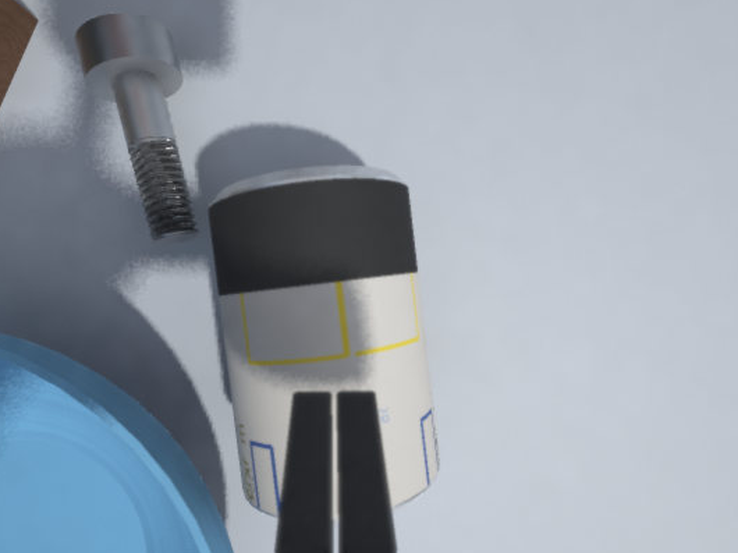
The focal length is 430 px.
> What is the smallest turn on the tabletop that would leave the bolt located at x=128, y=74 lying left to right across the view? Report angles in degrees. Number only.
76
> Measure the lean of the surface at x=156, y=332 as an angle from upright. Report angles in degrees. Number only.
90
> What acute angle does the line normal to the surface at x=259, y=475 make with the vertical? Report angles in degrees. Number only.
41
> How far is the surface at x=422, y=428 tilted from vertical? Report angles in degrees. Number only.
35
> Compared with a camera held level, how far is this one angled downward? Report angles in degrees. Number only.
88
